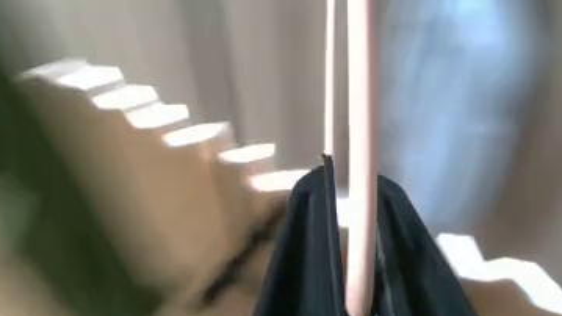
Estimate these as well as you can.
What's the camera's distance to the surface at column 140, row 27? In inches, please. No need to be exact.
Somewhere near 51in.
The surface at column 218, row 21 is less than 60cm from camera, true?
no
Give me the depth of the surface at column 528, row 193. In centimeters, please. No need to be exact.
105cm.
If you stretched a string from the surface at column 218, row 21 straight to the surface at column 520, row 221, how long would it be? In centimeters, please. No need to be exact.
My estimate is 81cm.
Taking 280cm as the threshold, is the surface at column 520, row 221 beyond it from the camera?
no
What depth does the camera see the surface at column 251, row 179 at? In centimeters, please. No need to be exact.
Maybe 143cm.
